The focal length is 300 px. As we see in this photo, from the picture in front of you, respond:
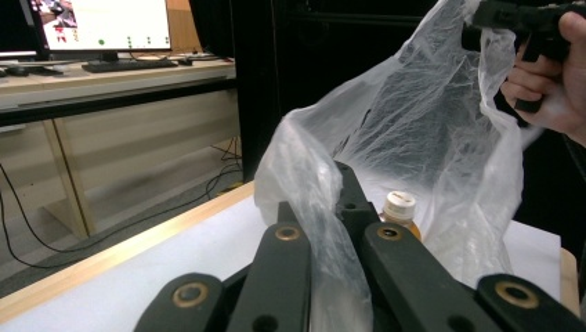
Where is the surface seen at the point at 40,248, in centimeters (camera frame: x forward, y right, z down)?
(139.3, -118.2, 38.4)

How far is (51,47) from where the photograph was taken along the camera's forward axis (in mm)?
1420

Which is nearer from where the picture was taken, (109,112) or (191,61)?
(109,112)

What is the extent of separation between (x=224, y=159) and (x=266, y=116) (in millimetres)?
1030

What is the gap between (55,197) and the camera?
1.319 meters

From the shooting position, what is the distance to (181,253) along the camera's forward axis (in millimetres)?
457

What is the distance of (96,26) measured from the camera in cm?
150.7

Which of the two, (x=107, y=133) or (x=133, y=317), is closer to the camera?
(x=133, y=317)

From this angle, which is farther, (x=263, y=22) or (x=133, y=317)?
(x=263, y=22)

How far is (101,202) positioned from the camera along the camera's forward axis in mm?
1736

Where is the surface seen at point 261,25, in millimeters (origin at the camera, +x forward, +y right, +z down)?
(1263, -132, -594)

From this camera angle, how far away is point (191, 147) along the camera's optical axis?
187.3cm

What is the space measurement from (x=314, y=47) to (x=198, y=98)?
0.894m

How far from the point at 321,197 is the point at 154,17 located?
1.965 meters

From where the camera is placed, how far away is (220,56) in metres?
2.061

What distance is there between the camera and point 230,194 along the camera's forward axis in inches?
25.50

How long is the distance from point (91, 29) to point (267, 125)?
1020mm

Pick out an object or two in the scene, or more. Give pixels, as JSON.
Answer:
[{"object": "bottle", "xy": [400, 210]}]
